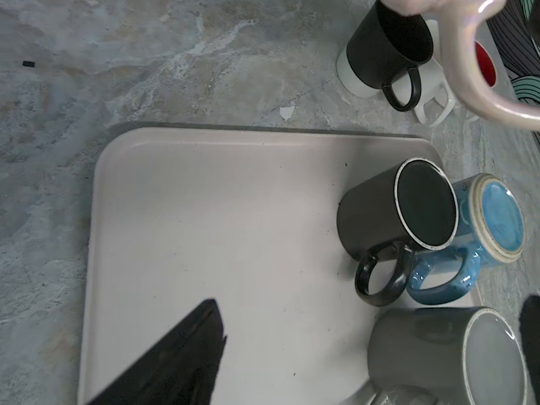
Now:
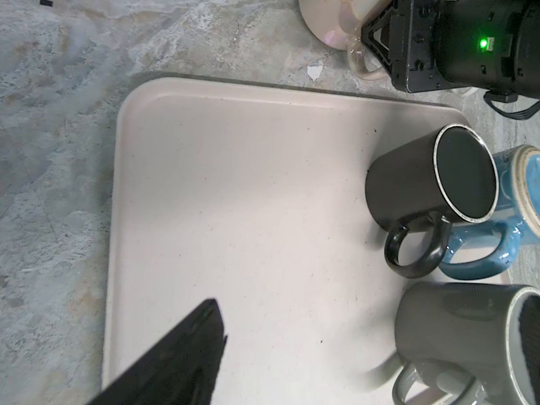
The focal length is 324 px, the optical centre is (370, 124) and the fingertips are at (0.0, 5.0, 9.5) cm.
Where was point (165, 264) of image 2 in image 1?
[140, 307]
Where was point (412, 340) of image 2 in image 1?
[384, 368]
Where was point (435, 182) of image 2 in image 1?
[397, 214]
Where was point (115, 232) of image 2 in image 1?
[91, 278]
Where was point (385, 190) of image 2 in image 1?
[354, 222]
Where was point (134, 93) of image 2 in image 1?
[112, 144]
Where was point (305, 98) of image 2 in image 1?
[277, 138]
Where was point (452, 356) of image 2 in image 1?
[421, 381]
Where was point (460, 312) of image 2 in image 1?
[426, 337]
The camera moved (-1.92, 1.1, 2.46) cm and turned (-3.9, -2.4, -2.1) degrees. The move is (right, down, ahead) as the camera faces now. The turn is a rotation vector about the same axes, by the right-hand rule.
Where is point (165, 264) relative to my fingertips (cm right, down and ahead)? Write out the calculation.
Same point in image 1: (140, 307)
Lens distortion: small
With the camera's turn undone = (140, 307) rotated by (3.9, 2.4, 2.1) degrees = (161, 267)
Shift in x = 161 - 165 = -4 px, too small to triangulate
Depth ~ 21.6 cm
Right of the camera ~ -13.7 cm
Down from the camera ~ 8.8 cm
Offset = (right, down, depth) - fingertips = (-13.7, 8.8, 21.6) - (0.0, 5.0, 9.5) = (-13.7, 3.8, 12.1) cm
Would closing now pinch that exact spot? no
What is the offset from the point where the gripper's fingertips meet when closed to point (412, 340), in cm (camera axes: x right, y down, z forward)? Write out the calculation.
Same point in image 1: (384, 368)
Lens distortion: small
With the camera's turn undone = (384, 368) rotated by (3.9, 2.4, 2.1) degrees = (388, 336)
Shift in x = 388 - 412 = -24 px
Pixels from centre = 388 - 370 = 18 px
Depth = (focal length * move right - pixels from centre * move ahead) / shift = (324 * (-1.92) - 18 * 2.46) / (-24) = (-622.08 - 44.28) / (-24) = -666.36 / (-24) = 27.8 cm
Right of the camera ~ 3.6 cm
Down from the camera ~ 17.4 cm
Offset = (right, down, depth) - fingertips = (3.6, 17.4, 27.8) - (0.0, 5.0, 9.5) = (3.6, 12.4, 18.3) cm
Would closing now pinch that exact spot? no
